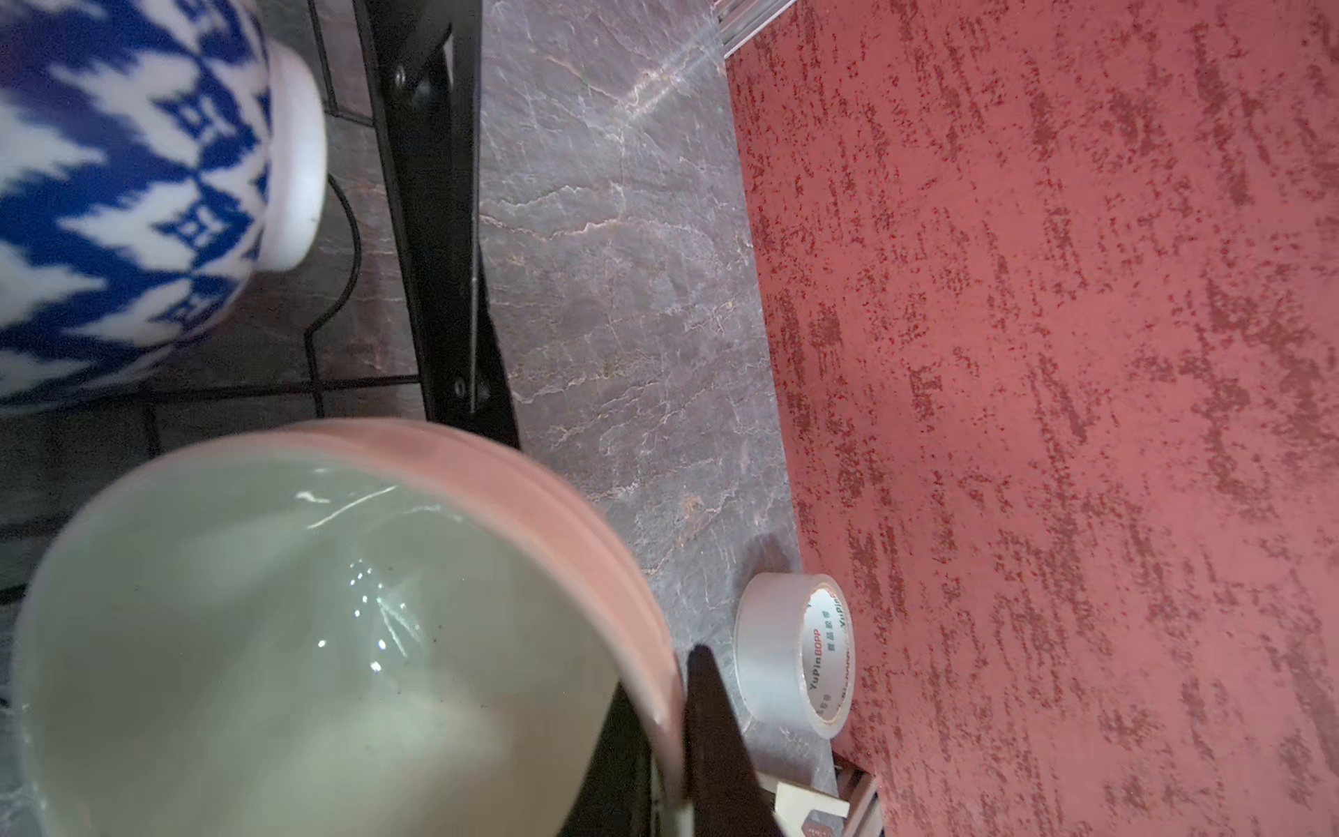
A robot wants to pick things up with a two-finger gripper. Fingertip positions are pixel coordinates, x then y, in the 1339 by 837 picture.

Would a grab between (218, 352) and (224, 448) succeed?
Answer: Yes

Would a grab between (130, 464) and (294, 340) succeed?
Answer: No

